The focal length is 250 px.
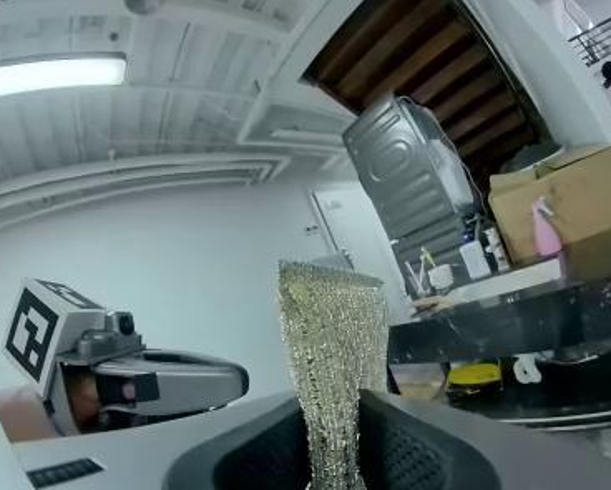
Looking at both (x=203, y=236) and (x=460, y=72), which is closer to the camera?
(x=460, y=72)

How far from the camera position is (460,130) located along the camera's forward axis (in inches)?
86.15

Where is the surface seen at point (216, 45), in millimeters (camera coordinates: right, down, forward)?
(-692, -1465, 1591)

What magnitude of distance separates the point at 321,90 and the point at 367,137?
2.973 feet

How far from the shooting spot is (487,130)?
2.149m

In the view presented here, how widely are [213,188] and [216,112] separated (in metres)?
0.810

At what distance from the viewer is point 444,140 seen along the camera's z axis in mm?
1434

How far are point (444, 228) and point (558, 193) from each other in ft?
2.197

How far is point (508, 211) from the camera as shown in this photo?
805mm

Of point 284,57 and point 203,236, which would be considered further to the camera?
point 203,236

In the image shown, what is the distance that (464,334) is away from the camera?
1.933 ft

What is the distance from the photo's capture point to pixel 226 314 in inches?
90.16

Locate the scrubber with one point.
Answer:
(327,389)

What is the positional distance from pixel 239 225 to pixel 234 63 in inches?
60.63

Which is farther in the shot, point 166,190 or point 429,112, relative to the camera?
point 166,190

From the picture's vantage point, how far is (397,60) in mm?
1794

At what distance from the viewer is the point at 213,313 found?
88.14 inches

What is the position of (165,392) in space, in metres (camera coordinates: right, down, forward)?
(-0.091, 0.091, 0.136)
